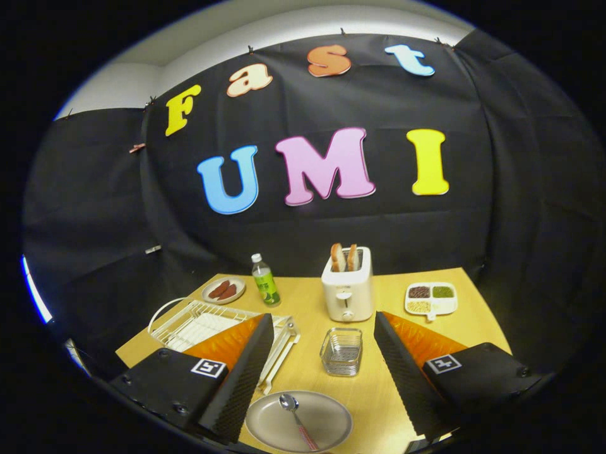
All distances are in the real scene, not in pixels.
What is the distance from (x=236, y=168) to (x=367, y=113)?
0.609m

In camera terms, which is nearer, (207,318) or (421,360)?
(421,360)

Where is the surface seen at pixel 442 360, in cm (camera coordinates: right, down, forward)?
(5.9, 6.8, 5.6)

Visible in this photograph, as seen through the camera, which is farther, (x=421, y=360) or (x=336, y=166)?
(x=336, y=166)

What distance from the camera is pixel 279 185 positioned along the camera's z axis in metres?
0.824

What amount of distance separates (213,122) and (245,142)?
25.8cm

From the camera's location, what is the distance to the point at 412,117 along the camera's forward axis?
0.634 metres

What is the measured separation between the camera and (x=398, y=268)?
31.38 inches

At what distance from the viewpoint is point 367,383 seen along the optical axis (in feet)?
0.942

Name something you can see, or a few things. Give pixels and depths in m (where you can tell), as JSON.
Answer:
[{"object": "white wire dish rack", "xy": [199, 321]}, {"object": "spoon", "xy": [296, 416]}, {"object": "little wire basket", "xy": [341, 351]}, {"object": "green-labelled bottle", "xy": [264, 280], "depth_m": 0.618}, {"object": "plate", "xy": [326, 429]}, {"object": "toaster", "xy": [348, 293], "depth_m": 0.466}]

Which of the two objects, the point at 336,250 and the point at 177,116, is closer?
the point at 336,250

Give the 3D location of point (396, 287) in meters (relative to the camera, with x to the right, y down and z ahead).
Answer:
(0.309, 0.232, 0.609)

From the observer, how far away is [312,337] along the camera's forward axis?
1.573 feet

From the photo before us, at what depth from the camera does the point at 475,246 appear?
69.0 centimetres

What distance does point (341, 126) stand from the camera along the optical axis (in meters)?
0.713

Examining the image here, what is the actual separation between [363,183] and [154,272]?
48.35 inches

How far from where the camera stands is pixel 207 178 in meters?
0.896

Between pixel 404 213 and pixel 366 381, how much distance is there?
2.224 ft
